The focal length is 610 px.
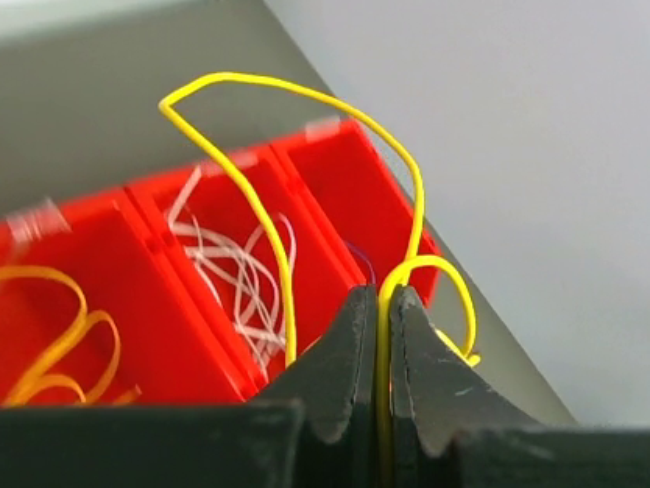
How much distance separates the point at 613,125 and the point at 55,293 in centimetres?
52.0

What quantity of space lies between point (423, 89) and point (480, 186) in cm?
12.6

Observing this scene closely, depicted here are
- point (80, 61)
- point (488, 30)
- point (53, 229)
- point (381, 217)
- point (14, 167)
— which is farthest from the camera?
point (488, 30)

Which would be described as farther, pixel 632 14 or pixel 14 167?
pixel 632 14

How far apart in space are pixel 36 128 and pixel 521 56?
0.446 meters

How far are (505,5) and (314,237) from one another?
1.137ft

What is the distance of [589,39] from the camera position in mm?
562

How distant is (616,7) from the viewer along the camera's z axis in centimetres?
54.0

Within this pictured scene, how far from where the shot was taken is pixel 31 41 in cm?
42.4

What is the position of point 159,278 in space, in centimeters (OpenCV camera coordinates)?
(-8.1, 1.7, 31.2)

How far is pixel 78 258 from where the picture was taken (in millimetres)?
315

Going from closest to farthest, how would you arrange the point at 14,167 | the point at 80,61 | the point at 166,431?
the point at 166,431 < the point at 14,167 < the point at 80,61

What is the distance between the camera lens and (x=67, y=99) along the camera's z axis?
0.421 meters

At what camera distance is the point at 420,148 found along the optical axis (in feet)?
2.259

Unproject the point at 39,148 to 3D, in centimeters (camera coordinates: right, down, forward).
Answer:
(-17.6, -5.9, 39.0)

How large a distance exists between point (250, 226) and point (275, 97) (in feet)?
0.661

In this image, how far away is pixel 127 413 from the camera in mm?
36

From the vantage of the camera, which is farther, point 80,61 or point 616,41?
point 616,41

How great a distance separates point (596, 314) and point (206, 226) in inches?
18.83

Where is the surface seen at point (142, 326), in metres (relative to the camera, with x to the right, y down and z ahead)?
(-0.094, 0.043, 0.327)

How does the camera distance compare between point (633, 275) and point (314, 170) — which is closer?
point (314, 170)

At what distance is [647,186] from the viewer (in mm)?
598

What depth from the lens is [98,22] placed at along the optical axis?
0.475 meters
